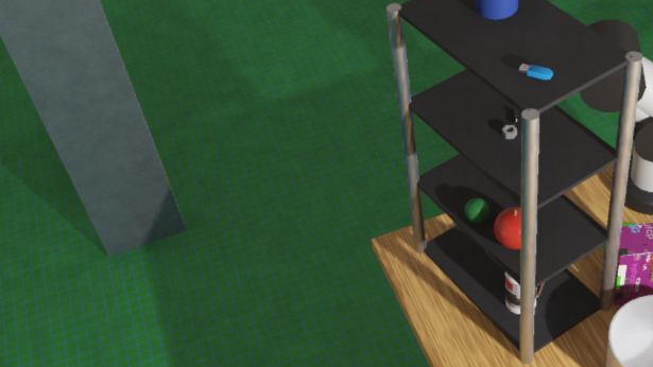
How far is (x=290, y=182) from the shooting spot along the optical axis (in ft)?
9.424

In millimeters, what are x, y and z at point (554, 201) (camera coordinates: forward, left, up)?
(1475, -373, -29)

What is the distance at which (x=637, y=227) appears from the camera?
1476 mm

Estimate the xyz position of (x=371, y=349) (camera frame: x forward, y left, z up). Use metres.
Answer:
(2.396, -0.117, -0.435)

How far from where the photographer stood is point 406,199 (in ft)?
9.021

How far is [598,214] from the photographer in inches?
66.15

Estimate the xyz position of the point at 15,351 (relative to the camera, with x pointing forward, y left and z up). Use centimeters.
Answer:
(256.9, 85.1, -46.1)

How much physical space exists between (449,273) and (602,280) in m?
0.275

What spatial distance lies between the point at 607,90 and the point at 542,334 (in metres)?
0.419

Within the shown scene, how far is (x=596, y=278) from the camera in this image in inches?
62.23

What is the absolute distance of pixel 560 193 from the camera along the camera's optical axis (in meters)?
1.253

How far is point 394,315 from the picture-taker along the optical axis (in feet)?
8.070

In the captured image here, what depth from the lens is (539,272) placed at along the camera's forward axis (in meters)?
1.380

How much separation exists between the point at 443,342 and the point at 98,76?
1237 mm

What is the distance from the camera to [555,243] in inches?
55.67

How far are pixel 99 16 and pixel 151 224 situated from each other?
2.368 ft
